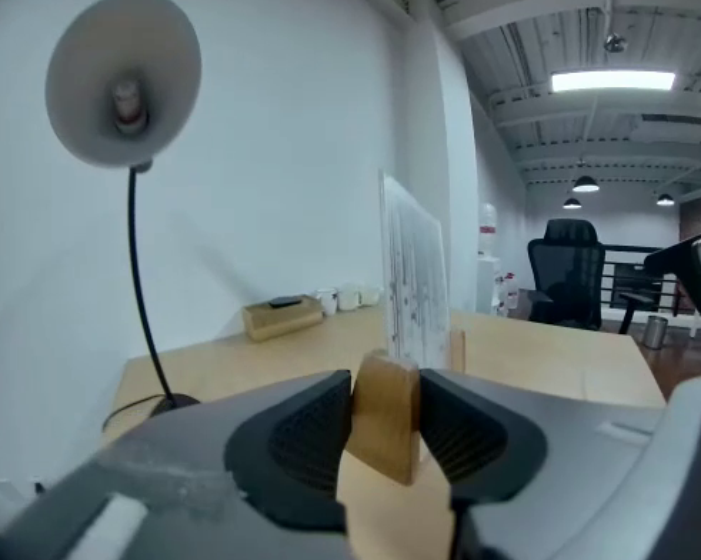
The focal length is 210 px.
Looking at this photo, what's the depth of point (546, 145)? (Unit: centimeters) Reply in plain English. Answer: The estimated depth of point (546, 145) from the camera is 264.3 centimeters.
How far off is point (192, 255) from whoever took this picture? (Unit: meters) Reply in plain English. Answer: The z-distance from the camera to point (192, 255) is 0.545 meters.
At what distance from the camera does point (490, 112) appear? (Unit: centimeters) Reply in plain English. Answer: The z-distance from the camera to point (490, 112) is 190.9 centimeters.
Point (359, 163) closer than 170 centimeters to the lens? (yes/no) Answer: yes
